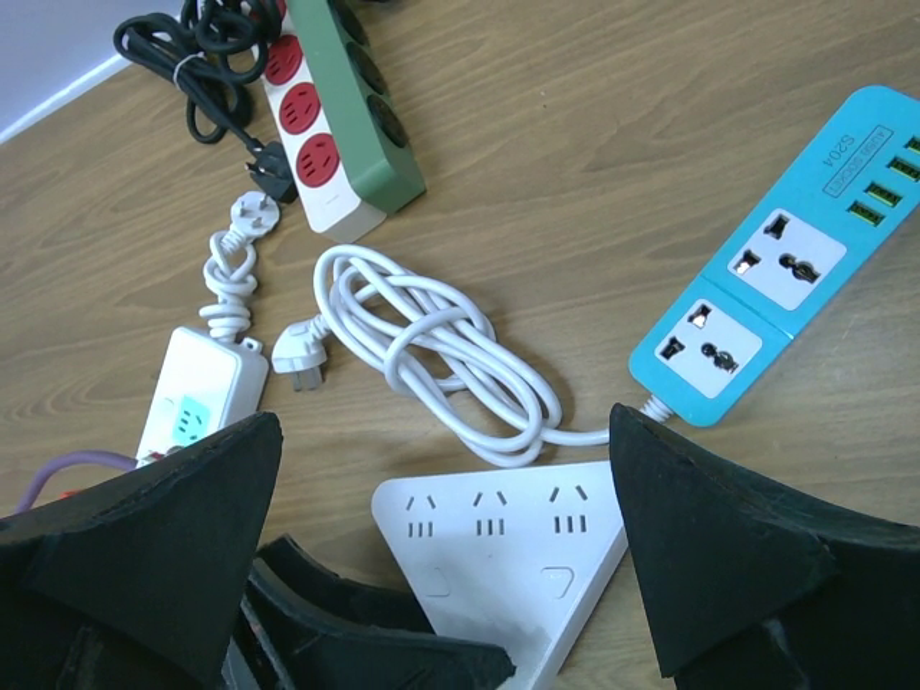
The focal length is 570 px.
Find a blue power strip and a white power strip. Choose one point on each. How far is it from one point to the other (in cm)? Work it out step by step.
Blue power strip: pixel (848, 193), depth ≈ 23.2 cm
White power strip: pixel (509, 554), depth ≈ 27.7 cm
Difference in the image plane ≈ 21.4 cm
Depth difference = 27.7 − 23.2 = 4.5 cm
Straight-line distance = √(difference in the image plane² + depth difference²) = √(21.4² + 4.5²) = 21.9 cm
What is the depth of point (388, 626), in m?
0.31
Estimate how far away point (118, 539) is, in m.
0.08
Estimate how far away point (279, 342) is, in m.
0.37
